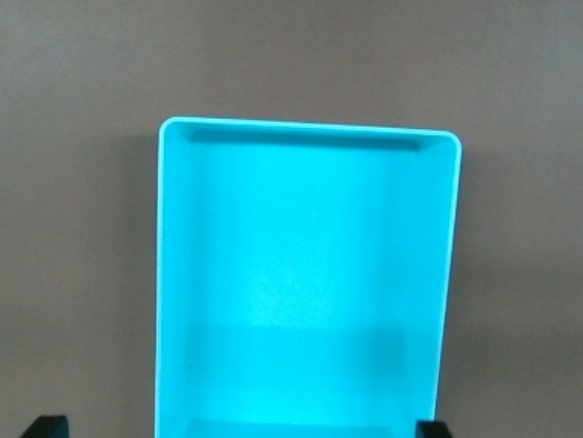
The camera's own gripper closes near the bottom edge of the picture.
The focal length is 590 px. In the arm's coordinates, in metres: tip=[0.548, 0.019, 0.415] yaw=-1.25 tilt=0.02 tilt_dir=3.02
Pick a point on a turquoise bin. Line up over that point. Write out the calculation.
Turquoise bin: pixel (304, 234)
Spot straight below the gripper: (274, 228)
Gap right in the image ~ 0.027 m
Gap up in the image ~ -0.007 m
Image right, in the arm's axes = (cos(yaw), sin(yaw)) = (cos(-1.25), sin(-1.25)) = (0.315, -0.949)
Image up, in the arm's axes = (-sin(yaw), cos(yaw)) = (0.949, 0.315)
Move = gap right * image right + gap up * image up = 0.027 * (0.315, -0.949) + (-0.007) * (0.949, 0.315) = (0.002, -0.028) m
New position = tip + move = (0.548, 0.019) + (0.002, -0.028) = (0.550, -0.009) m
Distance to move = sqrt(0.002**2 + (-0.028)**2) = 0.028 m
Lined up already (within 0.02 m)? 0.028 >= 0.02, so no
